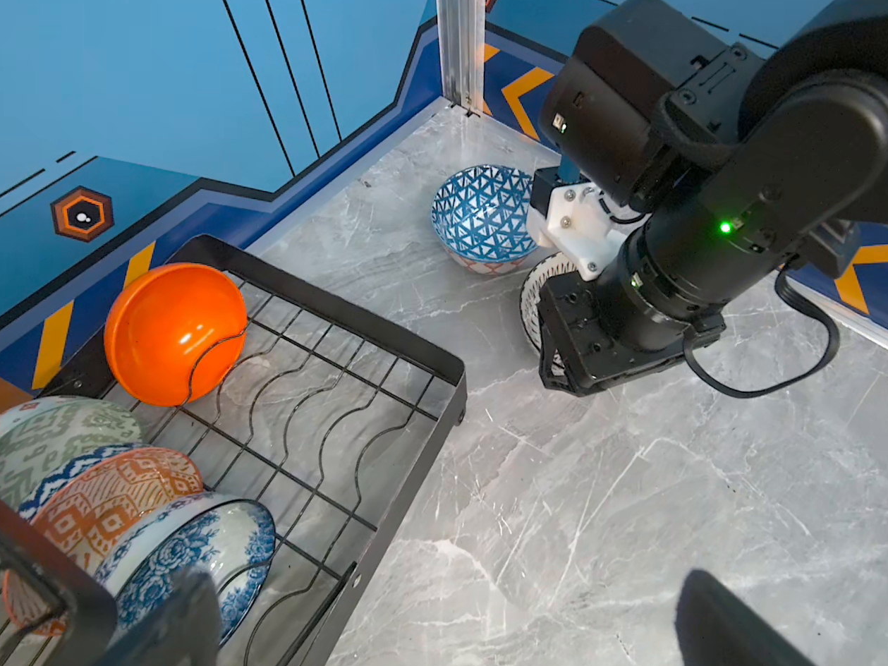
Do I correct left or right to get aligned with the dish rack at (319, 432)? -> left
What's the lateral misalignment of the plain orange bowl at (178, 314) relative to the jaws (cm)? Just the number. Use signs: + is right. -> -22.3
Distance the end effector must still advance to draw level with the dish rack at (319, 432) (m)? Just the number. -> 0.253
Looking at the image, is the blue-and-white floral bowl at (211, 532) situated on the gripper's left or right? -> left
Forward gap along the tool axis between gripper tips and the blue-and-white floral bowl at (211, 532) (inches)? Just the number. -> 6.1
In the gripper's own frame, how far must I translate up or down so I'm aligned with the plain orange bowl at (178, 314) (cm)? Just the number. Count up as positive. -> -7.9
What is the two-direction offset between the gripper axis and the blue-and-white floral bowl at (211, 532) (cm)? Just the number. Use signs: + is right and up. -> -14.9, -15.4
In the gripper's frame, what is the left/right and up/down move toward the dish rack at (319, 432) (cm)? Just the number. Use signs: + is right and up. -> -10.4, -15.7
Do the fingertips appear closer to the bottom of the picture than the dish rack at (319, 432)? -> yes
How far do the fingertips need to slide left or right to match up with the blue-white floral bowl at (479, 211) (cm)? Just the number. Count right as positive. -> 3.6
